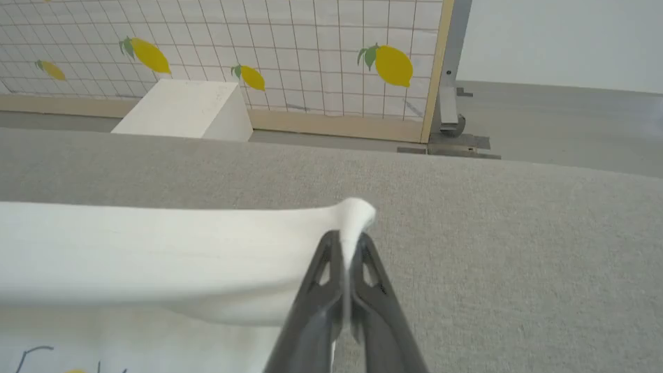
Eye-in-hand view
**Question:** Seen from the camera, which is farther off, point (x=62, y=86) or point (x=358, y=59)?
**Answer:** Point (x=62, y=86).

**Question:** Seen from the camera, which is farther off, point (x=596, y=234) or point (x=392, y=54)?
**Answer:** Point (x=392, y=54).

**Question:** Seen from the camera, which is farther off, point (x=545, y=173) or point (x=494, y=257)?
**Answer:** Point (x=545, y=173).

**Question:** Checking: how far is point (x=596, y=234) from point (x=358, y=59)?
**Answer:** 24.1 inches.

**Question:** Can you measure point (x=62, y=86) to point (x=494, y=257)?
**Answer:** 48.8 inches.

